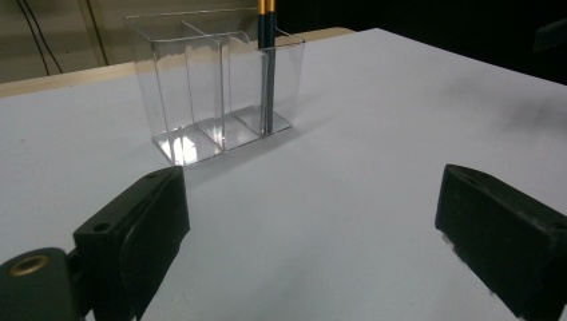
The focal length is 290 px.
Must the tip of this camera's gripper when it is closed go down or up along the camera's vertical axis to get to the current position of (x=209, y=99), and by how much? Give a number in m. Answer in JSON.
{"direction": "up", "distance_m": 0.052}

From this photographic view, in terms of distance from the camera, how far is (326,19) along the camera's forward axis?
152.7 centimetres

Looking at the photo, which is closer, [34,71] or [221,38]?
[221,38]

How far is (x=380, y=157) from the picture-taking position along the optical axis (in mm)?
275

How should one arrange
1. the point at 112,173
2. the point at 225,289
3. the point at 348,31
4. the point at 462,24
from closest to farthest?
the point at 225,289
the point at 112,173
the point at 348,31
the point at 462,24

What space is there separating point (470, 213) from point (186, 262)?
15.1 centimetres

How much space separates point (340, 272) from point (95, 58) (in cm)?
150.0

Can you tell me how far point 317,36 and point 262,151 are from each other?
1.529ft

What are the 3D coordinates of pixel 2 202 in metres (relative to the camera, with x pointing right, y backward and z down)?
(-0.190, -0.195, 0.029)

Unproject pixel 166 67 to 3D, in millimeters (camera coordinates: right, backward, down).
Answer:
(-74, -183, -59)

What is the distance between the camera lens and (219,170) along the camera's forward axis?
240 millimetres

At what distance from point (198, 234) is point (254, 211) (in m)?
0.042

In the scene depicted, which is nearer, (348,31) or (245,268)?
(245,268)

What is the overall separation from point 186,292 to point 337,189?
0.435 feet

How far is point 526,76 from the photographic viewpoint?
1.578 feet

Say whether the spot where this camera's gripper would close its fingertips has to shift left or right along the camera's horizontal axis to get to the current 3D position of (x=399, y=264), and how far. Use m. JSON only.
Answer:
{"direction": "right", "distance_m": 0.065}

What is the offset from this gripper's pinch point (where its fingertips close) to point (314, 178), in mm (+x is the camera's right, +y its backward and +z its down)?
(16, -129, 8)

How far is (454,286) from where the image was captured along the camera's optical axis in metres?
0.177

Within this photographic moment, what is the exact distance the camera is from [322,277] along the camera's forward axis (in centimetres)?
17.4

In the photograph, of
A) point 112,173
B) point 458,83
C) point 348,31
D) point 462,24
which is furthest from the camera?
point 462,24

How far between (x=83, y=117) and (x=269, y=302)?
0.257 m

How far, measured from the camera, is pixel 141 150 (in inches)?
9.85

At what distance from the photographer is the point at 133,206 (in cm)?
6.8

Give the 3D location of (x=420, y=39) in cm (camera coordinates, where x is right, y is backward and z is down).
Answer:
(57.3, -120.7, -50.7)

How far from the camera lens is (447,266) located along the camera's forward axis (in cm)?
18.7

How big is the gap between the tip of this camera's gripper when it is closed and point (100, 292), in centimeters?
7.4
